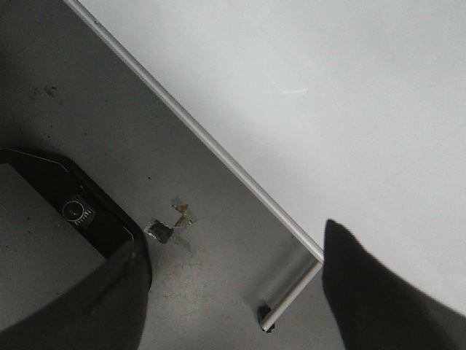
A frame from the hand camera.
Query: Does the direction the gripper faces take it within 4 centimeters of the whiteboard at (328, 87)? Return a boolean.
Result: false
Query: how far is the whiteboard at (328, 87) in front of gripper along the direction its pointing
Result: I'd say 23.4 centimeters.
